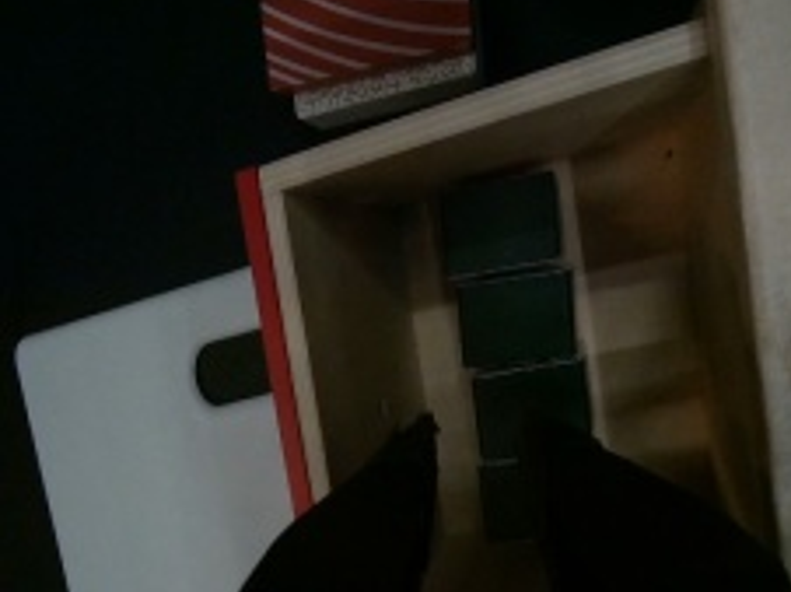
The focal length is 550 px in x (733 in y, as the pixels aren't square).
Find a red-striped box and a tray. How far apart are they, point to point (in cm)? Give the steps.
Red-striped box: at (365, 12), depth ≈ 19.0 cm
Tray: at (666, 310), depth ≈ 20.4 cm
Offset in the image plane ≈ 13.4 cm
Depth offset = 20.4 - 19.0 = 1.4 cm
Distance = sqrt(offset in the image plane^2 + depth offset^2) = sqrt(13.4^2 + 1.4^2) = 13.5 cm
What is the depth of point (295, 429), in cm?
14.4
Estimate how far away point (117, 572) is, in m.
0.269
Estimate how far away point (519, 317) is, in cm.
17.8
